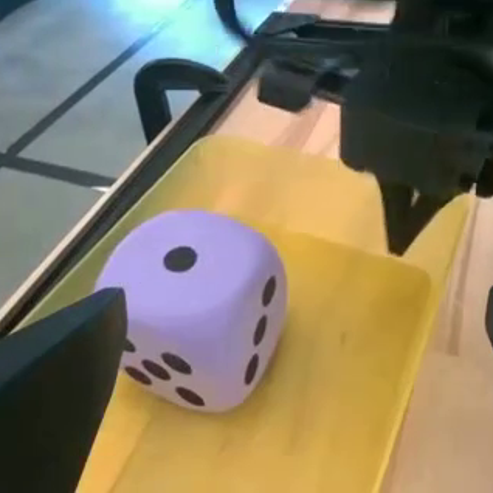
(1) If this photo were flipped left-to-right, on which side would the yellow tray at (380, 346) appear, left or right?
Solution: Left.
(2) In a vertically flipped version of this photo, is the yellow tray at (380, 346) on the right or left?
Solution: Right.
